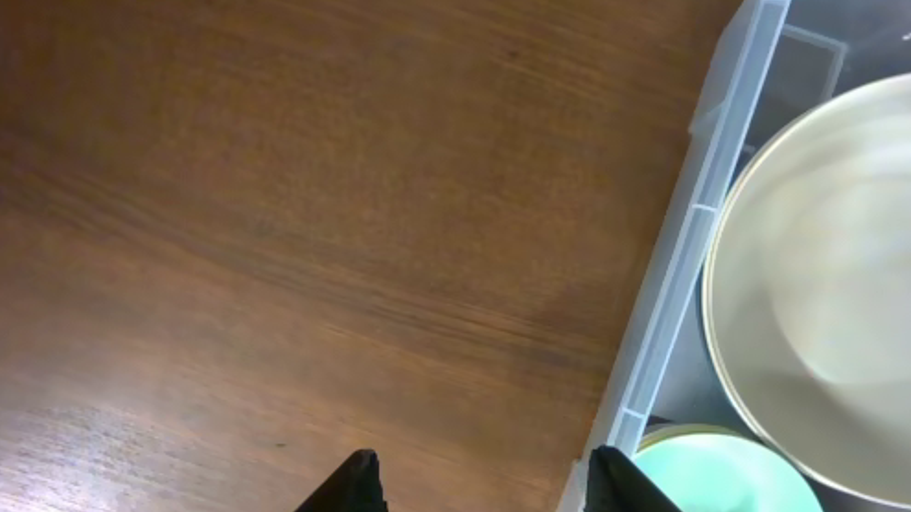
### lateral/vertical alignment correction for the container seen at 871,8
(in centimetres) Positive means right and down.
+20, -6

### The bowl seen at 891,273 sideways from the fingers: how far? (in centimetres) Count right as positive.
+22

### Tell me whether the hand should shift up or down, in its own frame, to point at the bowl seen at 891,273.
down

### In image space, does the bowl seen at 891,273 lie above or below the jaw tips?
above

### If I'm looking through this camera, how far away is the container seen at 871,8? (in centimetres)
31

